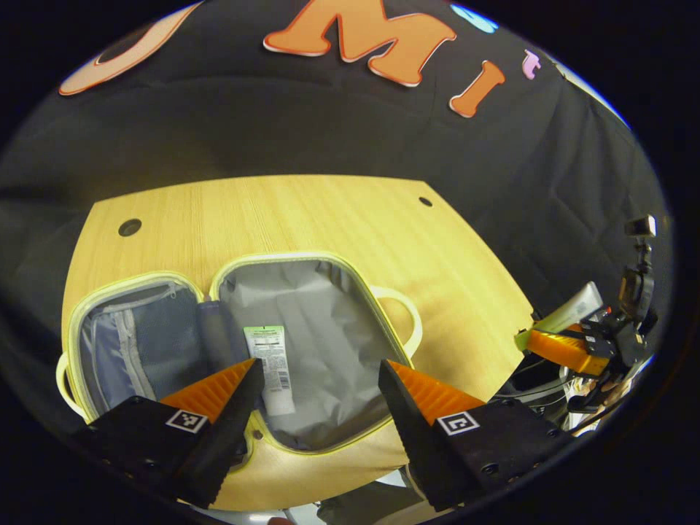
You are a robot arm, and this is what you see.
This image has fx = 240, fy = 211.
straight-line distance the wooden table at x=309, y=212 to the open suitcase at x=324, y=343 (centimeters) ... 35.5
viewer distance to the wooden table at x=309, y=212 (centimeters) ... 55.3
distance between the surface at x=470, y=376 and the surface at x=504, y=337 (centimeters) ... 19.3
